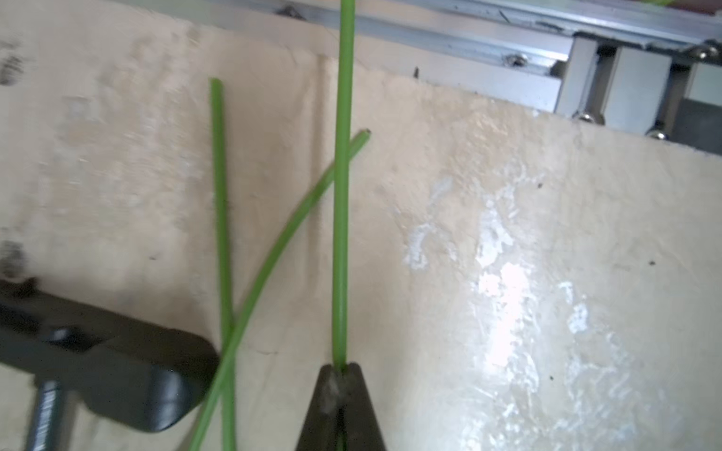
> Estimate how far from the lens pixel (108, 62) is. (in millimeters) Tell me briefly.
Along the camera's viewing axis, pixel (108, 62) is 148 mm out.
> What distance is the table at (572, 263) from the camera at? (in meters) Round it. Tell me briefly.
The distance from the camera to the table at (572, 263) is 0.13 m.
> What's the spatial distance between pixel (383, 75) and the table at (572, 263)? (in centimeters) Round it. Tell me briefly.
The distance from pixel (383, 75) to the table at (572, 263) is 10 cm.
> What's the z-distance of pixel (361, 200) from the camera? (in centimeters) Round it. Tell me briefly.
Looking through the camera, pixel (361, 200) is about 14 cm away.
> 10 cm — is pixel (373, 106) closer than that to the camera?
Nope.
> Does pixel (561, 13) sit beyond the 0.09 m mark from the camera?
Yep.
